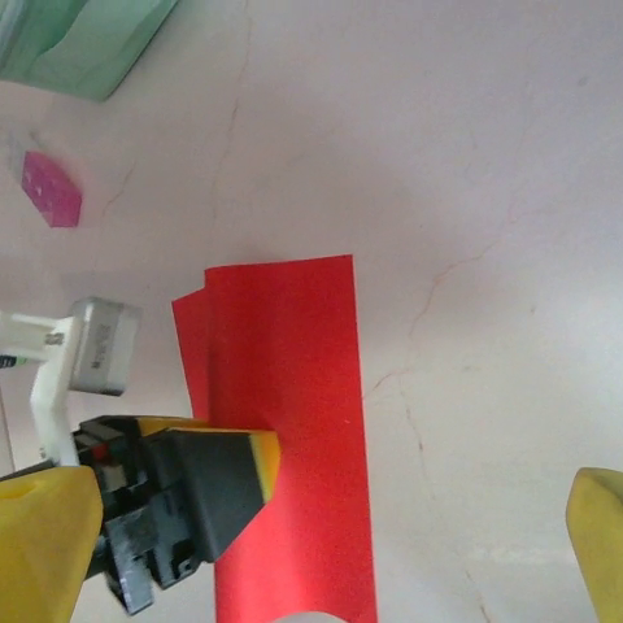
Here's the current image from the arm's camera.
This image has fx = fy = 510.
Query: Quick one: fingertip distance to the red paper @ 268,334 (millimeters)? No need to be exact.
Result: 205 millimeters
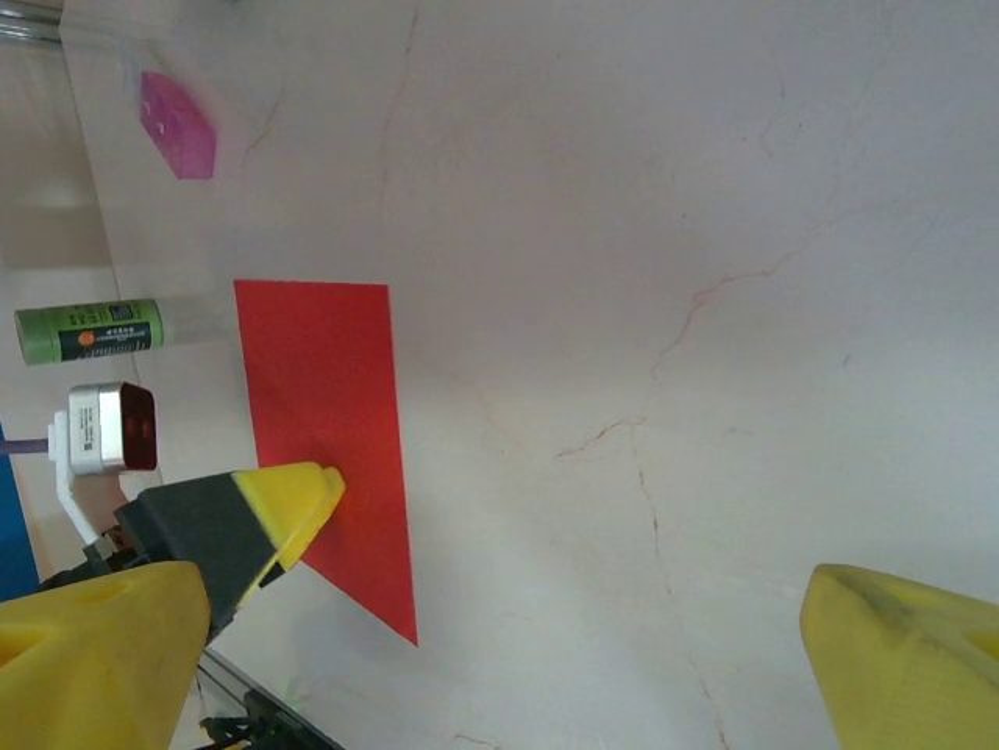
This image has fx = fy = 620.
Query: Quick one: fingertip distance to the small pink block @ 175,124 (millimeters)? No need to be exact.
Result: 432 millimeters
